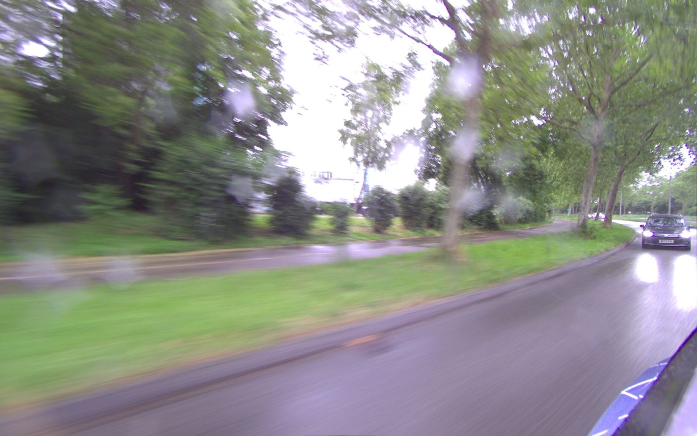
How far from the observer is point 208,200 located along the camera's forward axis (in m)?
11.6

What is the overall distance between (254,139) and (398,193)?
9620 mm

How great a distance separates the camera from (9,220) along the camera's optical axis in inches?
439

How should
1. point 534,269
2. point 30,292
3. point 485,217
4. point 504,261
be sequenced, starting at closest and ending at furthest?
point 30,292
point 534,269
point 504,261
point 485,217

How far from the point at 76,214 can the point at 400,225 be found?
1474cm

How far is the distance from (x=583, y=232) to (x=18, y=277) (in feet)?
76.7

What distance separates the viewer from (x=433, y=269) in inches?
337

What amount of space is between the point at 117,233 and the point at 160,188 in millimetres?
1811

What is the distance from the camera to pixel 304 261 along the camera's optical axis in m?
10.0

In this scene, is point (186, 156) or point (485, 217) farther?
point (485, 217)

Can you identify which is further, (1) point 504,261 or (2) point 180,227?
(2) point 180,227

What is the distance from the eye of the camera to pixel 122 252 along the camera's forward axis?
9.80m

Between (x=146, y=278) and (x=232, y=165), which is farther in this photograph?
(x=232, y=165)

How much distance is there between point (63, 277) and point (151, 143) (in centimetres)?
1058

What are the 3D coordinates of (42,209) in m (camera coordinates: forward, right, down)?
(11.29, -9.43, -0.13)

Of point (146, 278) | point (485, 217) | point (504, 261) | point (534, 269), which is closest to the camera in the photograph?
point (146, 278)

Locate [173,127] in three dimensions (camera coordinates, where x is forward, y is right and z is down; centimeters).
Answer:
(1643, -776, -380)

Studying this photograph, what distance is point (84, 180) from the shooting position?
489 inches

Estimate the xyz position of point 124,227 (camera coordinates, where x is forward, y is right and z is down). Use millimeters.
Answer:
(12250, -7464, 455)

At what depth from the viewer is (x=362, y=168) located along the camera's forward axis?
34.3m

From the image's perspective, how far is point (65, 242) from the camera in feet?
33.0

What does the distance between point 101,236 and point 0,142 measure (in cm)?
395

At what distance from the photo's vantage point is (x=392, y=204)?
1836 centimetres
